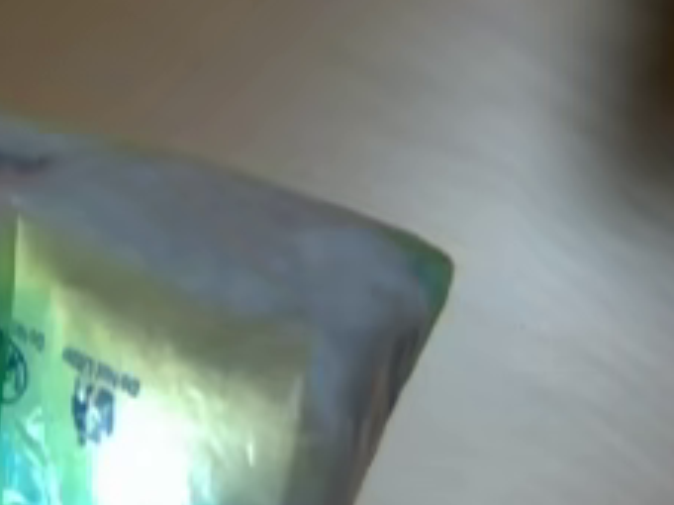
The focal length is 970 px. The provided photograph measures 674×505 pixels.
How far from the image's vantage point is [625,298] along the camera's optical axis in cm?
15.6

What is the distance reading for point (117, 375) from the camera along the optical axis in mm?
66

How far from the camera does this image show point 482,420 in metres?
0.179

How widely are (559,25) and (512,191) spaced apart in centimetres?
2.7

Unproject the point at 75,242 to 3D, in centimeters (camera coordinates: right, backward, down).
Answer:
(-1.9, -7.0, -0.1)

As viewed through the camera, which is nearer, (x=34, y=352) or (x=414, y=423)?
(x=34, y=352)

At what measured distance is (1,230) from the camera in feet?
0.230

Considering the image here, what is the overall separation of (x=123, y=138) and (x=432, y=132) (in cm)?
7.6

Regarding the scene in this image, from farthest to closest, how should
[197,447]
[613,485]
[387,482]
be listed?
[387,482], [613,485], [197,447]

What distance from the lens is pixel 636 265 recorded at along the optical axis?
0.153 meters

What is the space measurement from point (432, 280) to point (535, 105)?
8.0 cm

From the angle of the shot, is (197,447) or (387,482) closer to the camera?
(197,447)

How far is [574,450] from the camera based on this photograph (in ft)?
0.557

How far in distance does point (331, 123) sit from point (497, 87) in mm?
32

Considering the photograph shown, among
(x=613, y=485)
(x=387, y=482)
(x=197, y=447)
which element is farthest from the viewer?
(x=387, y=482)

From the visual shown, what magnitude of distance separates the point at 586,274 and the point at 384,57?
0.047 m

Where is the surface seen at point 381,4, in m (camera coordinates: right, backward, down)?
(0.006, -0.161, -0.040)

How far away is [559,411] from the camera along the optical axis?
16.9 cm

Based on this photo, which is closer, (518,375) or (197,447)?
(197,447)

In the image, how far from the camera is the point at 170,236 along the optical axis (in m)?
0.072

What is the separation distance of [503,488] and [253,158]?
0.076 metres

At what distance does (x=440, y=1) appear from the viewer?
155 millimetres

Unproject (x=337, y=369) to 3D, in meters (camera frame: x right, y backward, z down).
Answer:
(0.000, -0.066, 0.008)
